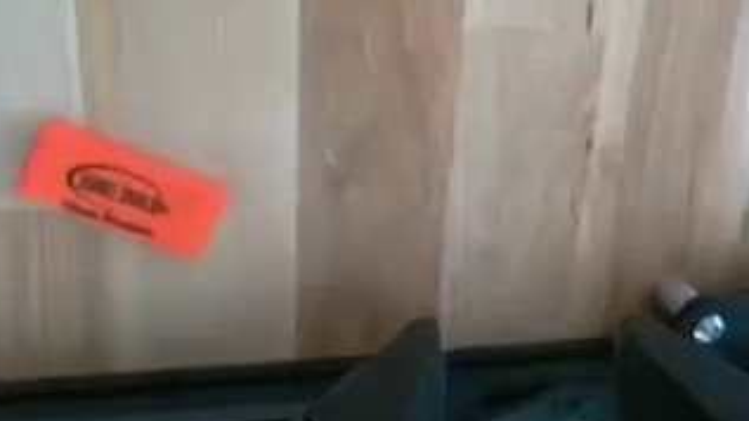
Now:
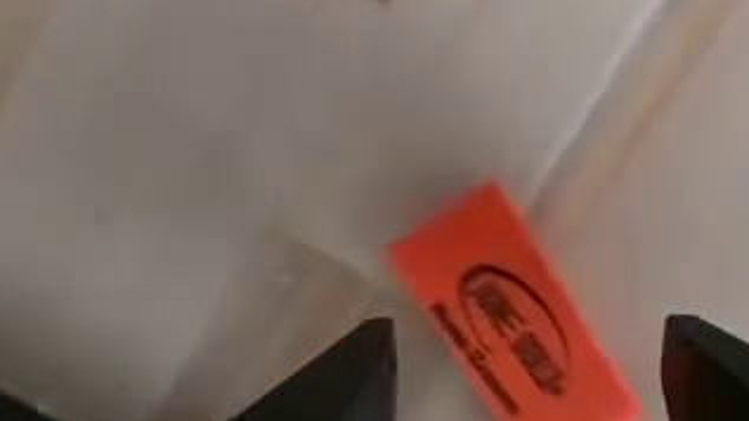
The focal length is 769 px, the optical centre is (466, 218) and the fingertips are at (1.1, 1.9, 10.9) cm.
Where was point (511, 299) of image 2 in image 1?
[101, 177]
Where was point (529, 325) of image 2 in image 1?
[121, 184]
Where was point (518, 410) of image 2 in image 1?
[151, 232]
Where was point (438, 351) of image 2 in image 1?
[95, 226]
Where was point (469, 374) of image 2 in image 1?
[112, 229]
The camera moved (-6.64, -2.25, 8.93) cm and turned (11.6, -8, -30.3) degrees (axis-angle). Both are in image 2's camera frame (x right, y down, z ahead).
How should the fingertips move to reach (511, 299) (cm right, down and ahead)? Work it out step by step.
Match in image 1: (101, 177)
Lens distortion: small
Corrected for the turn = (101, 177) rotated by (-11.6, 8, 30.3) degrees = (251, 183)
Parallax in x = 251 - 511 = -260 px
Pixels from centre = 251 - 466 = -215 px
Depth = (focal length × move right - pixels from centre × move ahead) / parallax = (769 × (-6.64) - (-215) × 8.93) / (-260) = (-5106.16 - (-1919.95)) / (-260) = -3186.21 / (-260) = 12.3 cm
Right of the camera = (x - centre x) × depth / focal length = (511 - 466) × 12.3 / 769 = 0.7 cm
Down from the camera = (y - centre y) × depth / focal length = (299 - 218) × 12.3 / 769 = 1.3 cm
Offset = (right, down, depth) - fingertips = (0.7, 1.3, 12.3) - (1.1, 1.9, 10.9) = (-0.4, -0.6, 1.4) cm
Between the fingers? maybe
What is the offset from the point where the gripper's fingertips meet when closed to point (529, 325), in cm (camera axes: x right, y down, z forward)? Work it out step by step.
Match in image 1: (121, 184)
Lens distortion: small
Corrected for the turn = (121, 184) rotated by (-11.6, 8, 30.3) degrees = (262, 198)
Parallax in x = 262 - 529 = -267 px
Pixels from centre = 262 - 466 = -204 px
Depth = (focal length × move right - pixels from centre × move ahead) / parallax = (769 × (-6.64) - (-204) × 8.93) / (-267) = (-5106.16 - (-1821.72)) / (-267) = -3284.44 / (-267) = 12.3 cm
Right of the camera = (x - centre x) × depth / focal length = (529 - 466) × 12.3 / 769 = 1.0 cm
Down from the camera = (y - centre y) × depth / focal length = (325 - 218) × 12.3 / 769 = 1.7 cm
Offset = (right, down, depth) - fingertips = (1.0, 1.7, 12.3) - (1.1, 1.9, 10.9) = (-0.1, -0.2, 1.4) cm
Between the fingers? maybe
